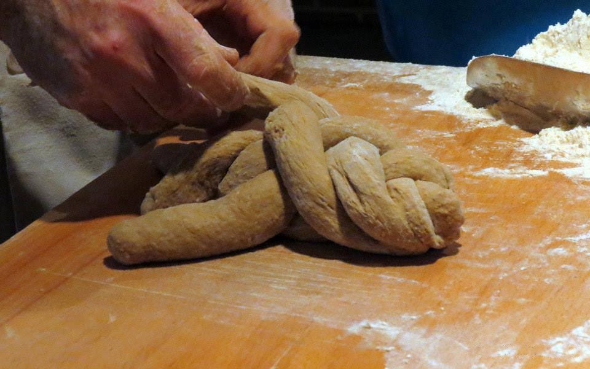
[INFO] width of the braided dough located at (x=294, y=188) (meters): 0.12
